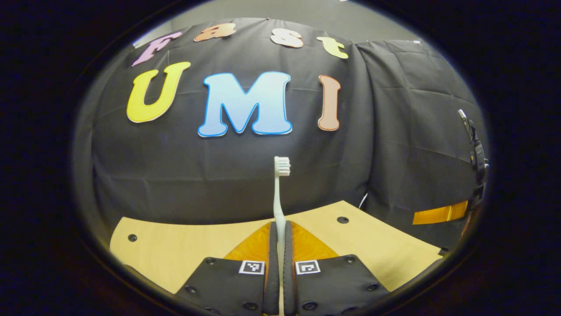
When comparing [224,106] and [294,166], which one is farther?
[294,166]

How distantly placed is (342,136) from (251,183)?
0.57 metres

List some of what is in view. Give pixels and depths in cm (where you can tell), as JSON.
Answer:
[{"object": "wooden desktop", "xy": [184, 248], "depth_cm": 29.1}, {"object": "white toothbrush", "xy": [277, 202]}]

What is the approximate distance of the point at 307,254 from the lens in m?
0.07

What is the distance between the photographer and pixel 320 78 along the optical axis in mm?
613

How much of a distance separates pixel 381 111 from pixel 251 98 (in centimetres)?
81.9

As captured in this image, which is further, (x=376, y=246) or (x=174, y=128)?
(x=174, y=128)

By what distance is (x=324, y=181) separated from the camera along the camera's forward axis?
2.430ft

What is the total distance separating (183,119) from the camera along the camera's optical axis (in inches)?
18.03

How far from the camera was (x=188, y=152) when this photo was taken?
48.6cm

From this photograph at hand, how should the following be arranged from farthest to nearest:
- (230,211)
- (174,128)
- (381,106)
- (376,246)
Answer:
(381,106), (230,211), (174,128), (376,246)

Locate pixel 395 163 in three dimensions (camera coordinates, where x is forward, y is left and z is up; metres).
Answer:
(0.635, -0.700, -0.023)

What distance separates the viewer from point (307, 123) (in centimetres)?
63.9

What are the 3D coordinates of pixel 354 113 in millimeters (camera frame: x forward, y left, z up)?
(738, -456, 327)

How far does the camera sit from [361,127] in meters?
0.76

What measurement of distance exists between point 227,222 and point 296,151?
1.712ft

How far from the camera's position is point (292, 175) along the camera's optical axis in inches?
25.90

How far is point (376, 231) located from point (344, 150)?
0.53 meters
